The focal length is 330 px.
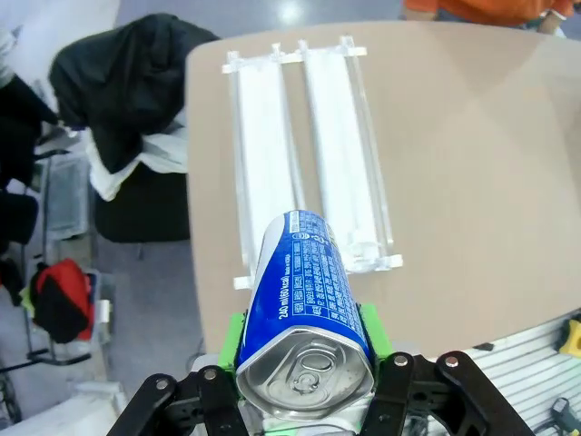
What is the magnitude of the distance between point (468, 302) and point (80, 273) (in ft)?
4.666

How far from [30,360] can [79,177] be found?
99.0cm

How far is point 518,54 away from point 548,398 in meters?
0.784

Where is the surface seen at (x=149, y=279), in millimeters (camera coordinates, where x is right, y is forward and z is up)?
(-654, 1415, -258)

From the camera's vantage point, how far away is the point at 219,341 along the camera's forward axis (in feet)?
1.553

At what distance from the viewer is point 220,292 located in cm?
48.2

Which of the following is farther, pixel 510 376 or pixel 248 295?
pixel 510 376

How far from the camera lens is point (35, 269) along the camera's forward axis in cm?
129.4

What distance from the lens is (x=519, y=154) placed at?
47.8 centimetres

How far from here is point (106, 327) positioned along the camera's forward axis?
4.327ft

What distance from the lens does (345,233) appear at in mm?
475

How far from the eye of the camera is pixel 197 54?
21.06 inches

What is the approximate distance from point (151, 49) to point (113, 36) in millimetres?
129

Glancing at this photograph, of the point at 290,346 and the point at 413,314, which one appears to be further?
the point at 413,314

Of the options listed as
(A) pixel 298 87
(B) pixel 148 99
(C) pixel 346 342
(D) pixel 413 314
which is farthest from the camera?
(B) pixel 148 99

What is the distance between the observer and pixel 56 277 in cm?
115.5

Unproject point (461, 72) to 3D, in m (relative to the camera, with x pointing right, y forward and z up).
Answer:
(0.310, 0.502, 0.275)

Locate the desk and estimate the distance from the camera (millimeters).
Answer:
[454, 182], 481 millimeters
